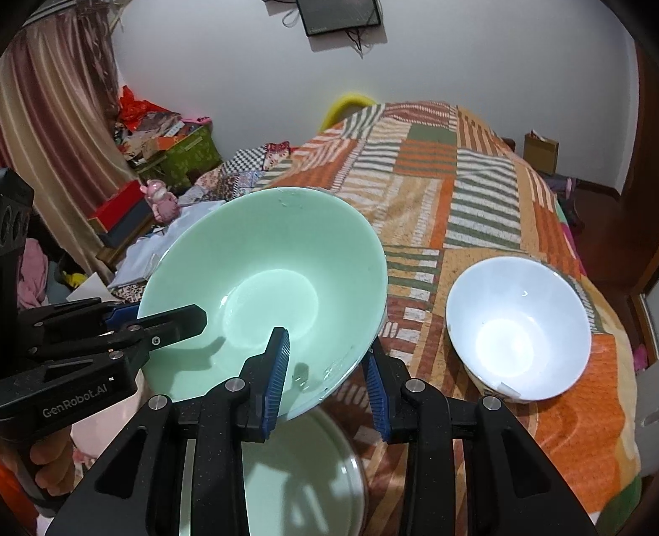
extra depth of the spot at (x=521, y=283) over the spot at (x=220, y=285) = 4.0 cm
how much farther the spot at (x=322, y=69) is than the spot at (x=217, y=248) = 98.5 cm
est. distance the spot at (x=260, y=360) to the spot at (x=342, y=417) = 12.8 cm
